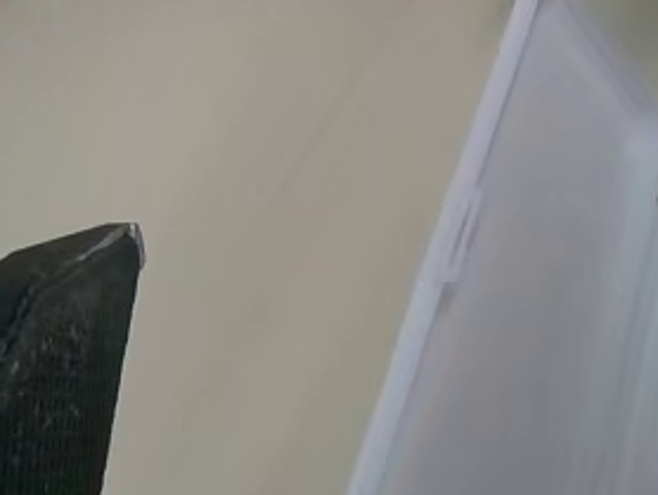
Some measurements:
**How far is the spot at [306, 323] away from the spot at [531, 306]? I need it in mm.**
96

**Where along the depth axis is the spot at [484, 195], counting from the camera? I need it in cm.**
24.0

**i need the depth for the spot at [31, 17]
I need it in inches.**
17.8

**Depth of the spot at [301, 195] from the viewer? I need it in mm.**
356

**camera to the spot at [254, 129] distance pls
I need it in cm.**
37.9

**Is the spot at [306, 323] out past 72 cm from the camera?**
nope

